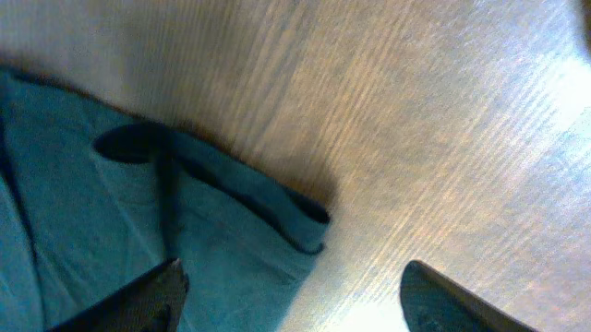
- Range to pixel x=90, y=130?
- Roughly 18.5 centimeters.
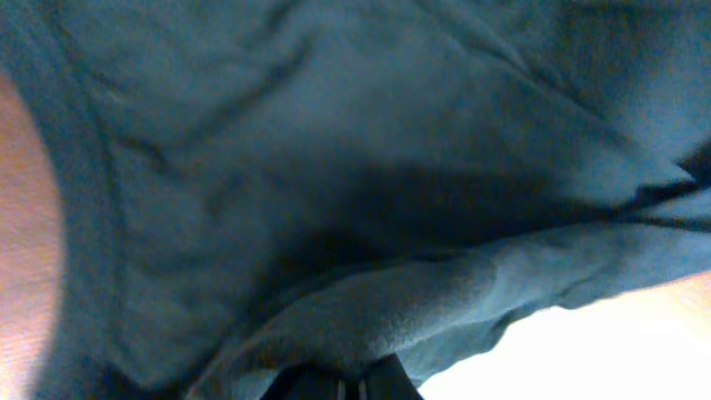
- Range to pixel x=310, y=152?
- Roughly 20.0 centimeters.
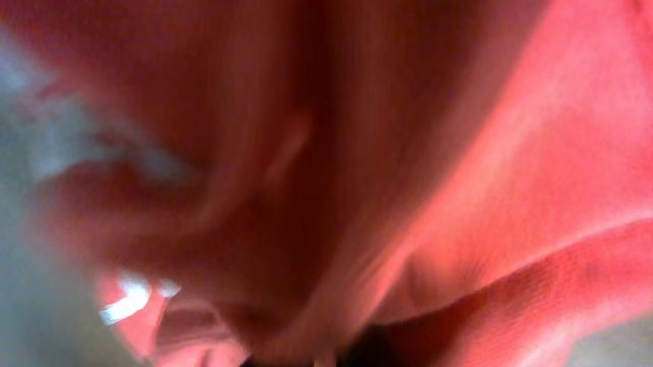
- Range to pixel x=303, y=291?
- Roughly 8.9 centimeters.
